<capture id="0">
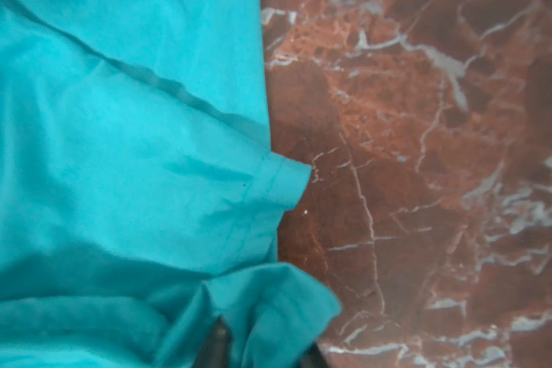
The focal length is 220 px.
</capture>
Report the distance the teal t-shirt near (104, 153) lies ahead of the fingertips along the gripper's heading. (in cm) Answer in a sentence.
Projected onto the approach axis, the distance from the fingertips to the teal t-shirt near (104, 153) comes to 3.1 cm.
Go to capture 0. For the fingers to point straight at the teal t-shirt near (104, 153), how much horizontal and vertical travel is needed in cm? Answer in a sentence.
To face the teal t-shirt near (104, 153) head-on, the hand should translate 6.4 cm left and 6.1 cm up.
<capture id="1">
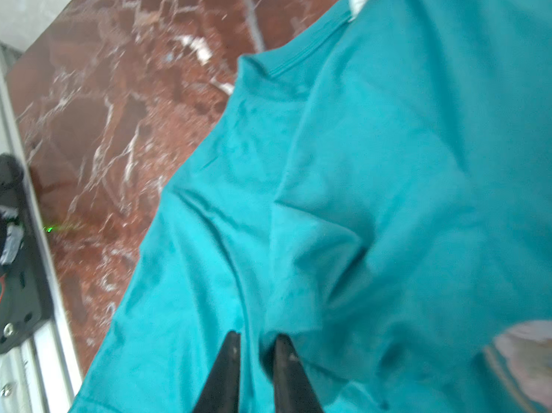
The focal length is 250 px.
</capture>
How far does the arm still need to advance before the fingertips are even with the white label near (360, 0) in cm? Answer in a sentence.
Looking down the gripper's axis, the fingertips are behind the white label near (360, 0) by 16.5 cm.
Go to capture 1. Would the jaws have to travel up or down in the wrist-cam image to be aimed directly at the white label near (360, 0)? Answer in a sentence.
To point straight at the white label near (360, 0), the robot's hand shifts in its camera picture up.
